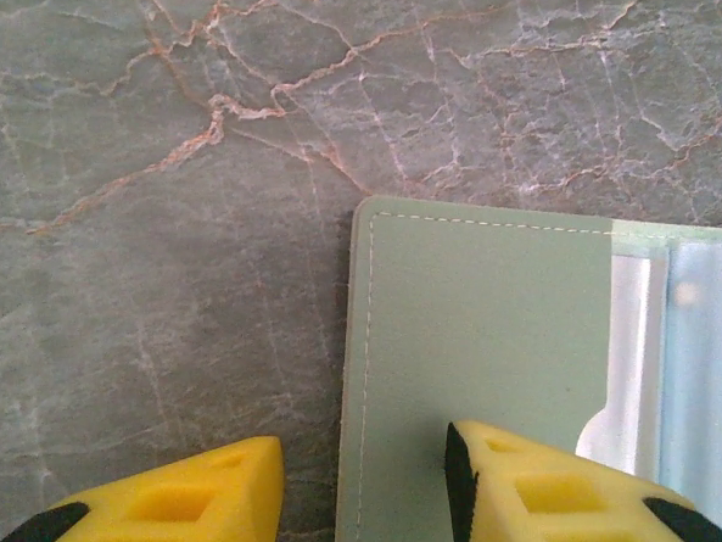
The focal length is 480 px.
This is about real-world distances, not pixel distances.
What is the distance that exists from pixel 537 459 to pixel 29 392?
0.089 meters

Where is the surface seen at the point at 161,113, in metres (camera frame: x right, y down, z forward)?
(-0.038, -0.030, 0.091)

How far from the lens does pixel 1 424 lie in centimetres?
8.5

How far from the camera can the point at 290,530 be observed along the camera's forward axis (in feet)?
0.316

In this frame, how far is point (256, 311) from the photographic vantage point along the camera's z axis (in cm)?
9.5

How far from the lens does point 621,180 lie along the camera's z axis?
11.2cm

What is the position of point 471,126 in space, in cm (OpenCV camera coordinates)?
(2.4, -3.1, 10.4)

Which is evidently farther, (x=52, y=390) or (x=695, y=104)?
(x=695, y=104)

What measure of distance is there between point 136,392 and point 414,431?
0.055 m

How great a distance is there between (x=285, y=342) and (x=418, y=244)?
3.4 centimetres

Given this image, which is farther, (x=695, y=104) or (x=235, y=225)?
(x=695, y=104)

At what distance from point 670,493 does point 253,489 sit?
0.059m

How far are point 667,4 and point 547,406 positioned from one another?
0.327 feet

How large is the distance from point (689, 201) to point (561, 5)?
2.20 inches

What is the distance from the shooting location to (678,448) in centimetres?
11.2

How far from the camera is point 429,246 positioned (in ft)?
0.330

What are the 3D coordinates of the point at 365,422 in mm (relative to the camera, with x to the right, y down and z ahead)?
(1, 31, 98)

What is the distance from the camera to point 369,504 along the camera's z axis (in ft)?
0.321

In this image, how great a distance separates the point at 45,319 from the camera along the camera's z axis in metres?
0.087

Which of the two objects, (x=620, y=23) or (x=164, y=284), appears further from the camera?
(x=620, y=23)

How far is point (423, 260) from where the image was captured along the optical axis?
0.100 metres
